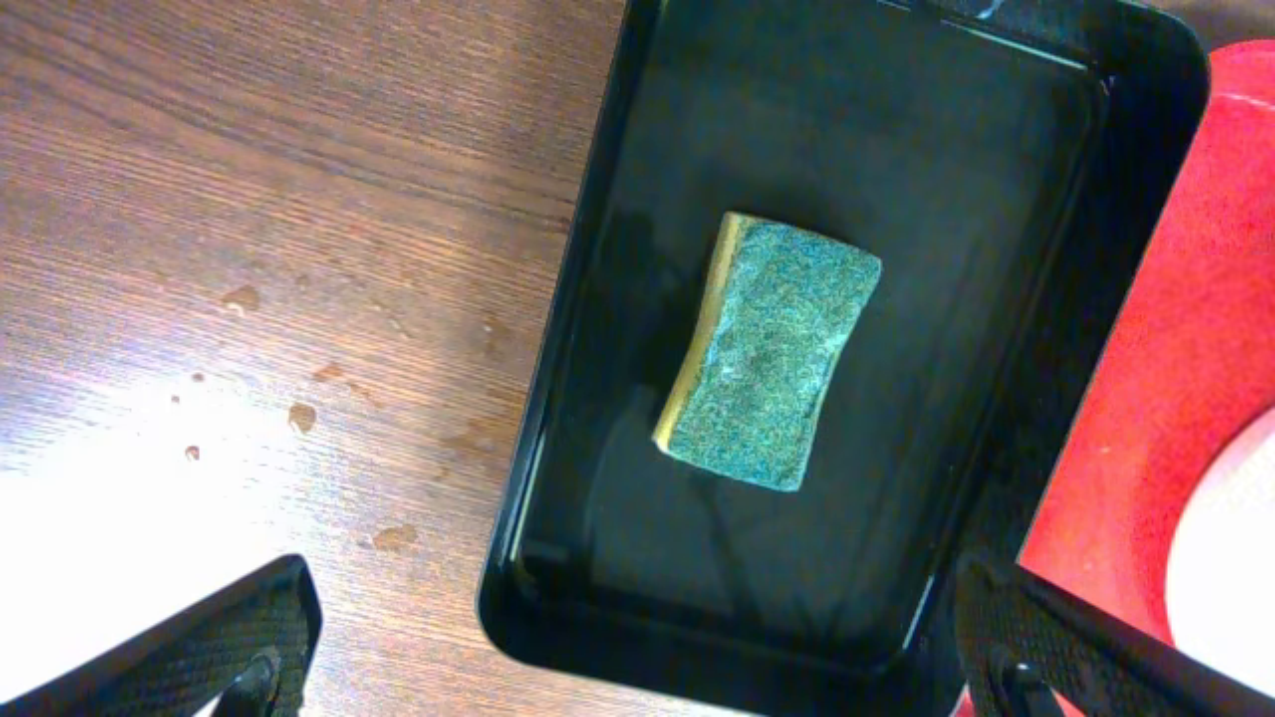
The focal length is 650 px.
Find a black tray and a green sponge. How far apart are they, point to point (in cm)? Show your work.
Black tray: pixel (963, 140), depth ≈ 24.8 cm
Green sponge: pixel (793, 279), depth ≈ 23.1 cm
Gap across the image ≈ 9.0 cm
Depth gap = 24.8 − 23.1 = 1.7 cm
Distance = √(gap across the image² + depth gap²) = √(9.0² + 1.7²) = 9.2 cm
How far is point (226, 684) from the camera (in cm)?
7.5
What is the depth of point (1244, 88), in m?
0.243
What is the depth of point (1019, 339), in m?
0.262
